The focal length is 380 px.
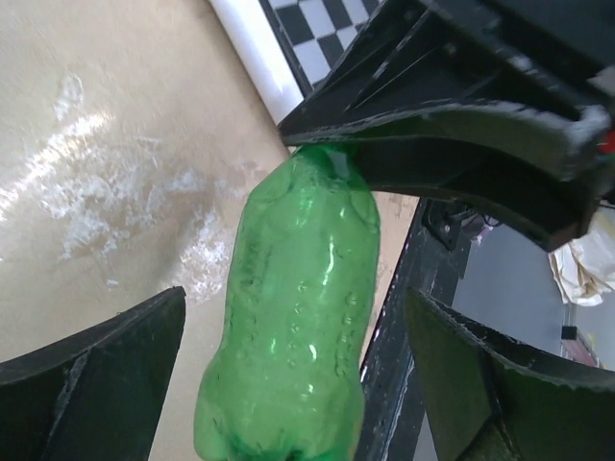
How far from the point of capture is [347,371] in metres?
0.13

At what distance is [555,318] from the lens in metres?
0.75

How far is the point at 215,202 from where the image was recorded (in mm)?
289

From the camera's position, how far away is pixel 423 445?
407 millimetres

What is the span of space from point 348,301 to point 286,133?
0.08 m

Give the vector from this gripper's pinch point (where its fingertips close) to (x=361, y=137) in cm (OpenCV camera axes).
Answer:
(2.8, -6.3, 0.4)

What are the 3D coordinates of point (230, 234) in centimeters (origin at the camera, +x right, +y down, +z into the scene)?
(-6.5, 0.1, 29.4)

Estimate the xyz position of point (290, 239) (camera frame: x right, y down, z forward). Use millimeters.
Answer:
(-8, 2, 137)

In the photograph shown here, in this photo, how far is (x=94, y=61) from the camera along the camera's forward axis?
0.799 feet

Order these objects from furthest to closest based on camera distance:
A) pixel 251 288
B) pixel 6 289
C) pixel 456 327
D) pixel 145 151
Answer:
pixel 145 151, pixel 6 289, pixel 251 288, pixel 456 327

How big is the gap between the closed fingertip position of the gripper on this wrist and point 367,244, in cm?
3.6

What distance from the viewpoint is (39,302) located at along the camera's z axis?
0.682 ft

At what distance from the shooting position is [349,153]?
17.6cm

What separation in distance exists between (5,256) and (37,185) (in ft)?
0.14

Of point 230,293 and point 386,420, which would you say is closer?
point 230,293

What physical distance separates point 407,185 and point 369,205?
0.096ft

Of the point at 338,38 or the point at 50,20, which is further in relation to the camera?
the point at 338,38

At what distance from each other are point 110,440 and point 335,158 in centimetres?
12.5

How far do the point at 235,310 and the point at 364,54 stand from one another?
0.12m

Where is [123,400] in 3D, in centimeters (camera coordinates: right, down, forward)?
(-5.0, 4.4, 9.7)

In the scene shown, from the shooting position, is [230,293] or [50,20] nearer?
[230,293]

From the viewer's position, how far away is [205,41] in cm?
30.1

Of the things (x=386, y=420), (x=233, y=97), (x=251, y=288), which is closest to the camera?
(x=251, y=288)

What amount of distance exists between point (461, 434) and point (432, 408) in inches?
0.83

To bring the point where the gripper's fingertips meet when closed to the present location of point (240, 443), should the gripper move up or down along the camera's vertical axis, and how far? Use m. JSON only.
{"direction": "down", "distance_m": 0.040}

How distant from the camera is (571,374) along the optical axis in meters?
0.07

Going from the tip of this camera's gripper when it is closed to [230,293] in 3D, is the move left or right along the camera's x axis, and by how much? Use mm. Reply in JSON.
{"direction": "left", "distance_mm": 23}
